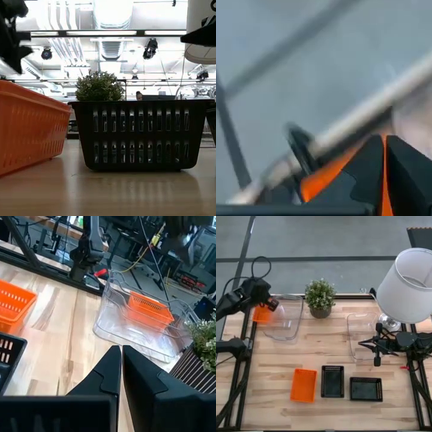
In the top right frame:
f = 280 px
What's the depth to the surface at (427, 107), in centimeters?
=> The surface at (427, 107) sits about 35 centimeters away.
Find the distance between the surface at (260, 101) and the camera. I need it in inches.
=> Roughly 55 inches.
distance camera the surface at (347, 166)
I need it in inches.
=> Its depth is about 3 inches.
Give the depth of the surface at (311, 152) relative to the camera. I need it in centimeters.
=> Around 39 centimeters.
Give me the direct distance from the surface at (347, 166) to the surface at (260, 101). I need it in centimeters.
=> I get 137 centimeters.
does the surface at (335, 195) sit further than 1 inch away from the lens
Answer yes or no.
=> Yes.
